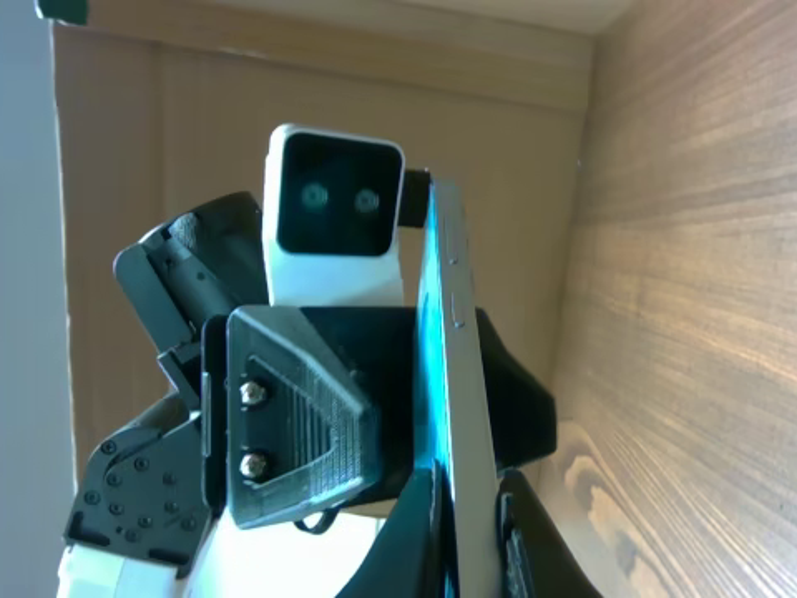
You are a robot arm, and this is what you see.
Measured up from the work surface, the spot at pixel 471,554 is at twenty-seven centimetres.
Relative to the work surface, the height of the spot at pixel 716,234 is zero centimetres.
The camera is twenty-eight centimetres above the work surface.
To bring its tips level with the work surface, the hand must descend twenty-six centimetres.
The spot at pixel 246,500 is thirty-one centimetres above the work surface.
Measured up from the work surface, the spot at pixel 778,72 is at zero centimetres.
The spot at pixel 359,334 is twenty-nine centimetres above the work surface.
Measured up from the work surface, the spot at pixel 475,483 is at twenty-six centimetres.
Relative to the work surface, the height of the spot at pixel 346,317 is twenty-nine centimetres.
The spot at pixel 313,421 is twenty-nine centimetres above the work surface.
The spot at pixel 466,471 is twenty-seven centimetres above the work surface.
